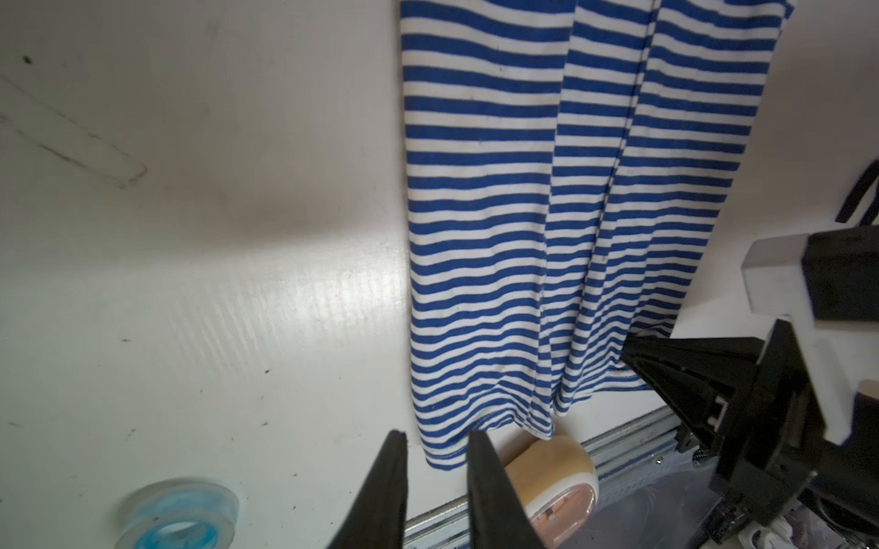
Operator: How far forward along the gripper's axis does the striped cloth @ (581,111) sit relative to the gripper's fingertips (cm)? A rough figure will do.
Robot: Something like 10 cm.
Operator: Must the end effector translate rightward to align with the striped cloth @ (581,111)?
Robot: yep
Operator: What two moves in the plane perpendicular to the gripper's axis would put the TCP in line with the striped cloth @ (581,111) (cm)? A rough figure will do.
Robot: Move the gripper 7 cm right and 9 cm up.
